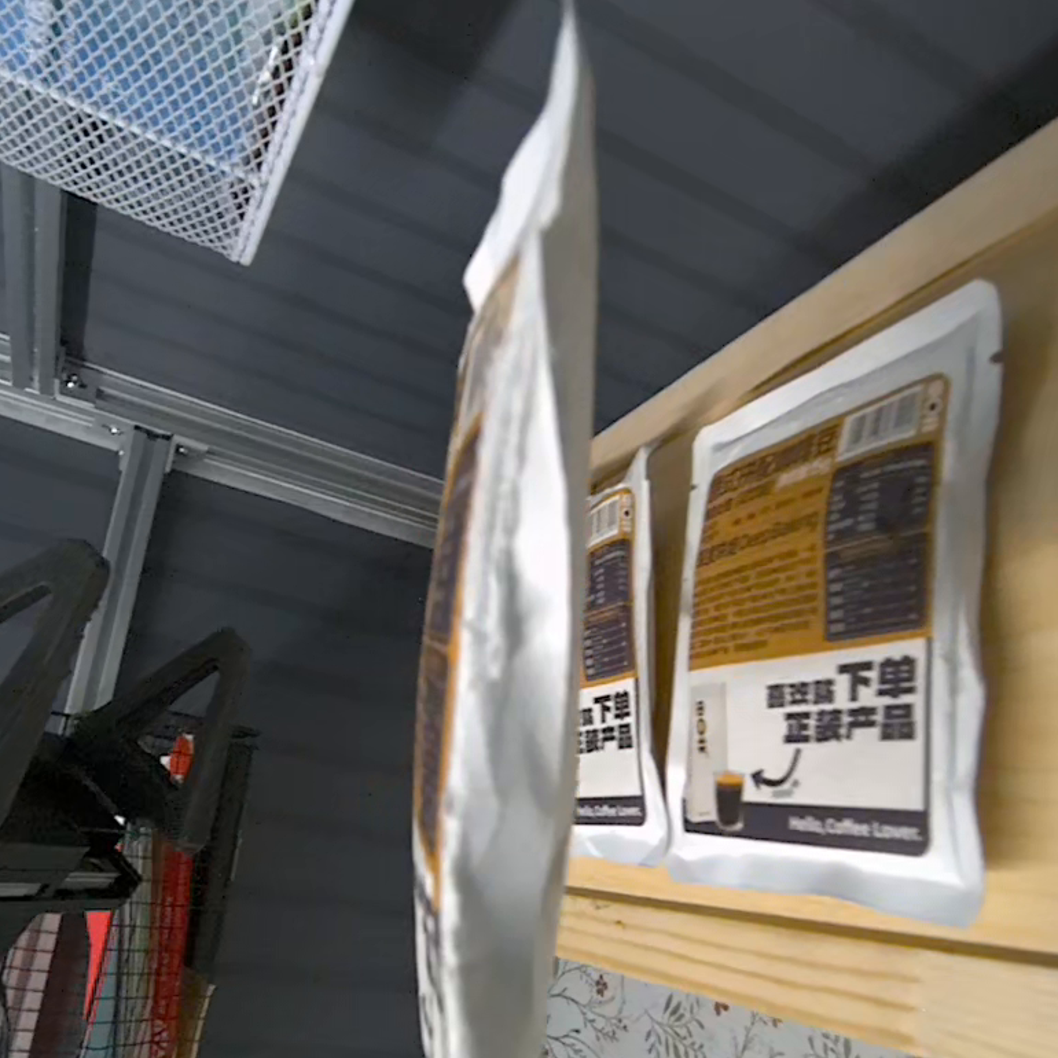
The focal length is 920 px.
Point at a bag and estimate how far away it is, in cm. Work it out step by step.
Pixel: (833, 553)
Opposite edges: (821, 893), (841, 354)
Span in pixels = sqrt((841 - 821)^2 + (893 - 354)^2) = 539 px
Real span: about 12.0 cm
Depth = focal length * real span / span in pixels = 920 * 12.0 / 539 = 20.5 cm
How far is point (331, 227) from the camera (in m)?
0.56
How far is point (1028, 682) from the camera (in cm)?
17.6
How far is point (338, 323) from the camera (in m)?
0.64
